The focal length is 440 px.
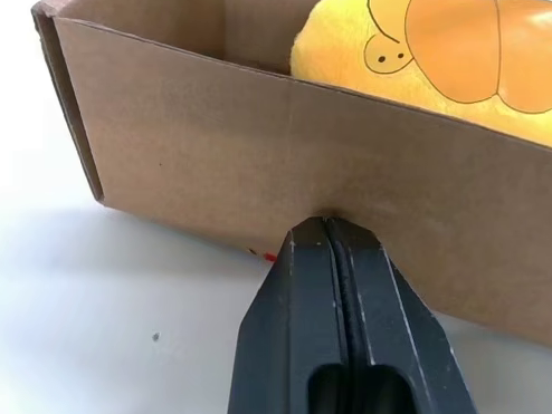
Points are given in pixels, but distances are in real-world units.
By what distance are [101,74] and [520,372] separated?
11.9cm

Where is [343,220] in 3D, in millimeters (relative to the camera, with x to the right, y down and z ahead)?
(13, 3, 85)

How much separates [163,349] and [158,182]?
0.041 metres

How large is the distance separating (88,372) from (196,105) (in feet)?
0.224

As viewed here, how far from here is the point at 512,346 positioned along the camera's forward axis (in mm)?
111

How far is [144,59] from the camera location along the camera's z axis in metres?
0.082

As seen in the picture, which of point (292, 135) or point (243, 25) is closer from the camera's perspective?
point (292, 135)

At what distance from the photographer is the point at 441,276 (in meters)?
0.099

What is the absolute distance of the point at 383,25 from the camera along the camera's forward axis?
10.7 centimetres

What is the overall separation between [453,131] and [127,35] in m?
0.061

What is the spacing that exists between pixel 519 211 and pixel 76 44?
0.089 m

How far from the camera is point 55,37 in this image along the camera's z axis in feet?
0.280

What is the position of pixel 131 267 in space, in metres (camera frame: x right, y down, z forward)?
(-0.038, 0.016, 0.119)

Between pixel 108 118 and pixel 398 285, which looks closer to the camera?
pixel 398 285

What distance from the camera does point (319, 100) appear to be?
0.077 meters

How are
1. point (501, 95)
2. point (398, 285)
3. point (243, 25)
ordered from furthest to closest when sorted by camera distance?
point (243, 25) > point (501, 95) > point (398, 285)

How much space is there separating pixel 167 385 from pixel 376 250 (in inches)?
2.42

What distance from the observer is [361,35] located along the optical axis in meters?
0.108

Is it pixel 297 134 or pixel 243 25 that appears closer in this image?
pixel 297 134

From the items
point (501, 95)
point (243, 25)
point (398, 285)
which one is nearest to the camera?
point (398, 285)

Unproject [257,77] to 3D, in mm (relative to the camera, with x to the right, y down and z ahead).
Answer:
(-3, -23, 78)

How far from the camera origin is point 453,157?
0.253 feet

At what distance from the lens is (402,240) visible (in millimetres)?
94
